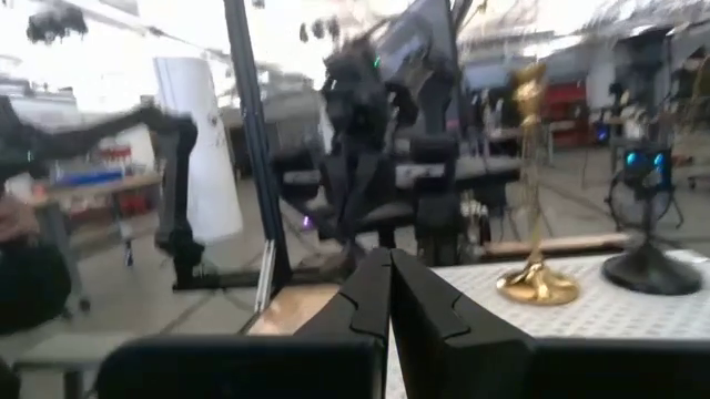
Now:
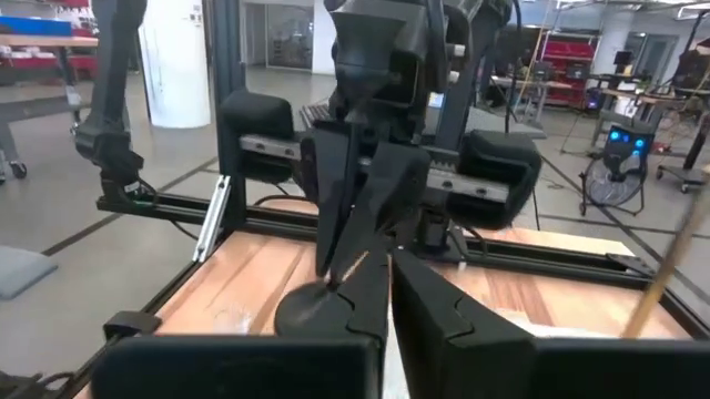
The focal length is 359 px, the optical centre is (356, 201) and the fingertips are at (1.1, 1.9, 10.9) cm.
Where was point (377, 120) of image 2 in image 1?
[356, 145]
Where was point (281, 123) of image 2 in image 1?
[306, 163]
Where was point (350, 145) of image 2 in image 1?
[344, 163]
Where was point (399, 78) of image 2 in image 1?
[362, 119]
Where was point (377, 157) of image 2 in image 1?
[360, 166]
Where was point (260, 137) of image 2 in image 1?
[295, 172]
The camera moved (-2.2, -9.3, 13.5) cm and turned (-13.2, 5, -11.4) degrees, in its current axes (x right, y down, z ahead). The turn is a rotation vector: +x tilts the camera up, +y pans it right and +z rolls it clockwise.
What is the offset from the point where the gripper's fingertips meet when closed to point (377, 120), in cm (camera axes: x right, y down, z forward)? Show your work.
Match in image 1: (356, 145)
Lens distortion: small
Corrected for the turn = (356, 145) rotated by (13.2, -5, 11.4) degrees = (344, 54)
Shift in y = 54 - 120 = -66 px
Pixels from centre = 54 - 201 = -147 px
Depth = (focal length * move down - pixels from centre * move ahead) / shift = (359 * (-9.3) - (-147) * 13.5) / (-66) = (-3338.7 - (-1984.5)) / (-66) = -1354.2 / (-66) = 20.5 cm
Right of the camera = (x - centre x) * depth / focal length = (377 - 356) * 20.5 / 359 = 1.2 cm
Down from the camera = (y - centre y) * depth / focal length = (120 - 201) * 20.5 / 359 = -4.6 cm
From the fingertips = (right, down, depth) - fingertips = (1.2, -4.6, 20.5) - (1.1, 1.9, 10.9) = (0.1, -6.5, 9.6) cm
Is that point where the fingertips would close? no
